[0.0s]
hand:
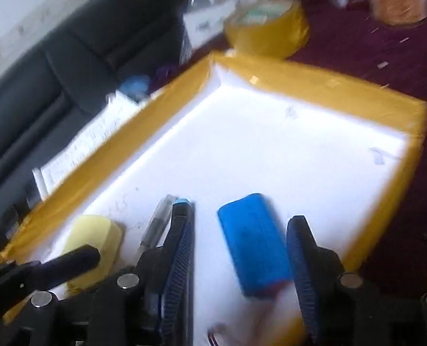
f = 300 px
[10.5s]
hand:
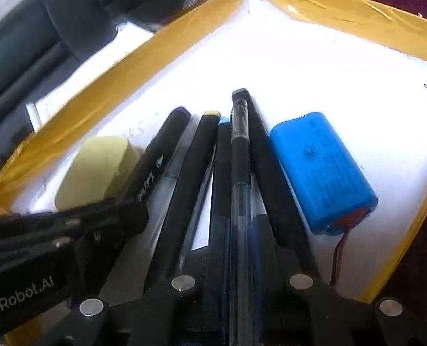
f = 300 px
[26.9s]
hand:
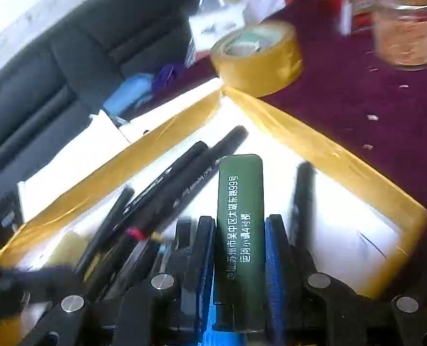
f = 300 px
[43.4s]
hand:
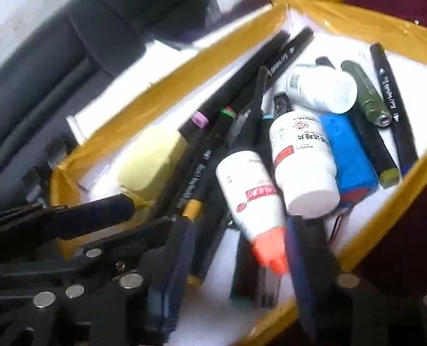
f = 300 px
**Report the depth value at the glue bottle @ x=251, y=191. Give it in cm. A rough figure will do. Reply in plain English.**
Maybe 15 centimeters.

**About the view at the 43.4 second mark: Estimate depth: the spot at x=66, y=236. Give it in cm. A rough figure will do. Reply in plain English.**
Its depth is about 16 centimeters.

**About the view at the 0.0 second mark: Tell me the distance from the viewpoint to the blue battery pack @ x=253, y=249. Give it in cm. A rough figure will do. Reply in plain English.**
17 centimeters, roughly.

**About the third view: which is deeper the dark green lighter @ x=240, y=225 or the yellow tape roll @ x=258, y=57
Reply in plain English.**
The yellow tape roll is the more distant one.

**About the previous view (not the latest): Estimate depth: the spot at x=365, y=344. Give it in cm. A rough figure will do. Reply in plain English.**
Maybe 5 centimeters.

